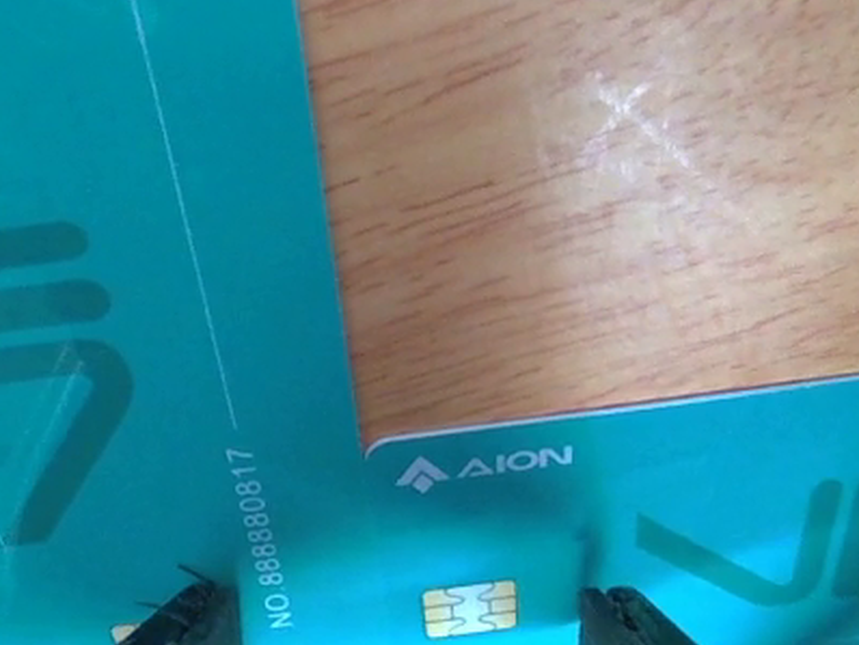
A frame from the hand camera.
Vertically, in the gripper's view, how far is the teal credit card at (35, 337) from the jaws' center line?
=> I'd say 39 mm up.
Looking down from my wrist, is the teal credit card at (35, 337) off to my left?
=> yes
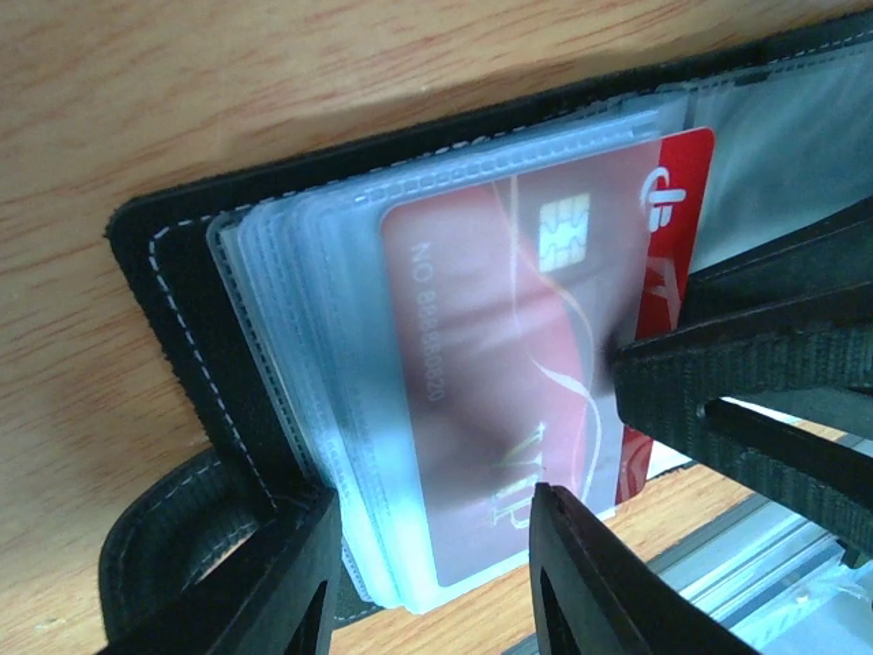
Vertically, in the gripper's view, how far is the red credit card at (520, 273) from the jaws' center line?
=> I'd say 45 mm up.
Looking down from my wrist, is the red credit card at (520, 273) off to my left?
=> no
